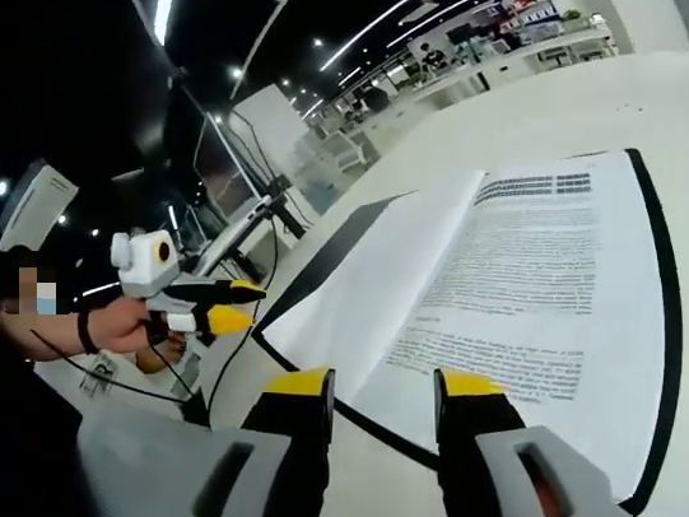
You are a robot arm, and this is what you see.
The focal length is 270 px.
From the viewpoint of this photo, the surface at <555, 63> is 2357mm away.
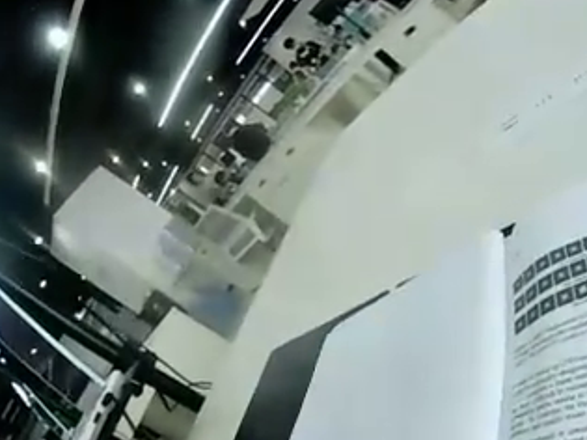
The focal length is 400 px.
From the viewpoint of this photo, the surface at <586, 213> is 170mm away.
